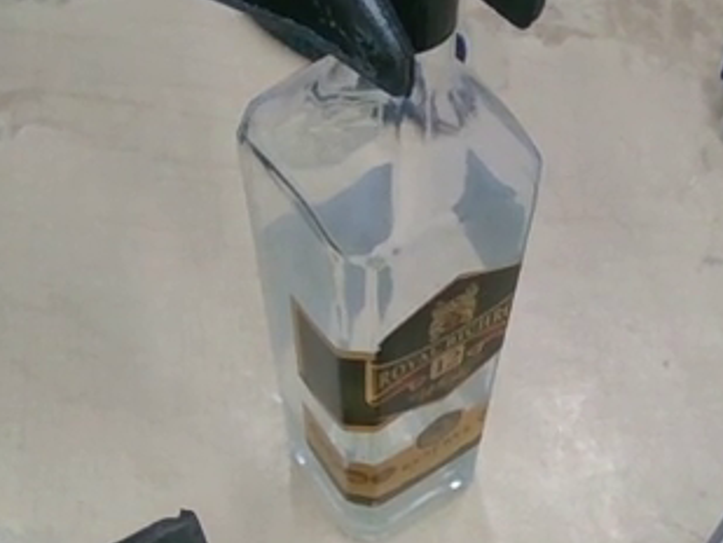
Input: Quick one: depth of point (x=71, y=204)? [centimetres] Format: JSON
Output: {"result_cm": 50.8}
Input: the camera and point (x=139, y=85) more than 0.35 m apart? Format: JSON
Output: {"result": true}
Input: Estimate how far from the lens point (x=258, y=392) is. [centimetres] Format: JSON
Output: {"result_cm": 44.6}
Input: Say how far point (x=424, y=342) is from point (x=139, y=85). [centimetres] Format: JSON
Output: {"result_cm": 31.8}
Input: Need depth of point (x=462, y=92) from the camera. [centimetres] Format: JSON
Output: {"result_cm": 25.1}
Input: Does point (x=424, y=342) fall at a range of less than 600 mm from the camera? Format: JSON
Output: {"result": true}
